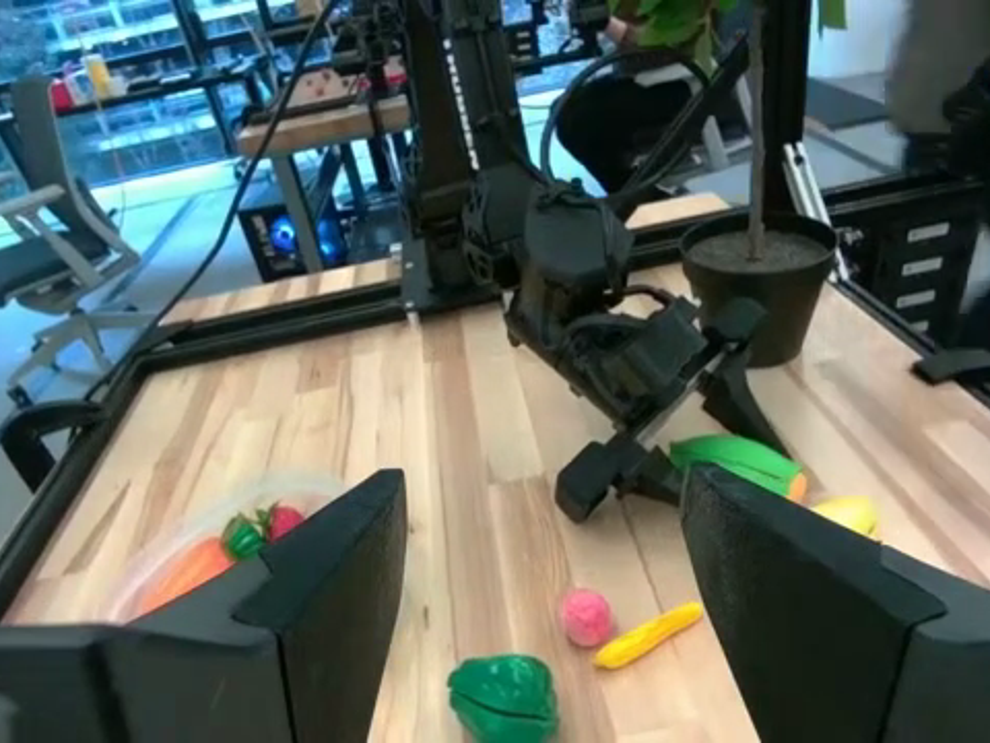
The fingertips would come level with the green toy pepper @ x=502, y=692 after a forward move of 15 cm.
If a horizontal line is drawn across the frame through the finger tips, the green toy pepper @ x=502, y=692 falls below it.
